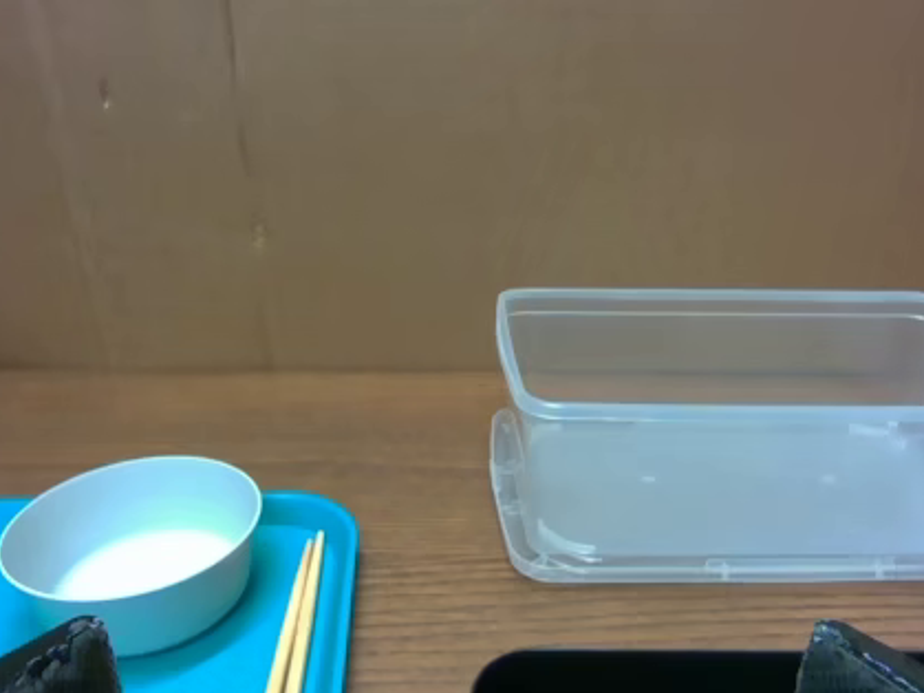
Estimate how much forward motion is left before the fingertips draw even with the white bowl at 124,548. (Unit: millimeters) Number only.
250
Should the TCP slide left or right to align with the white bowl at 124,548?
left
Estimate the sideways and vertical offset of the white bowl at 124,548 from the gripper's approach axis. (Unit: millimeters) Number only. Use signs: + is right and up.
-184, -170
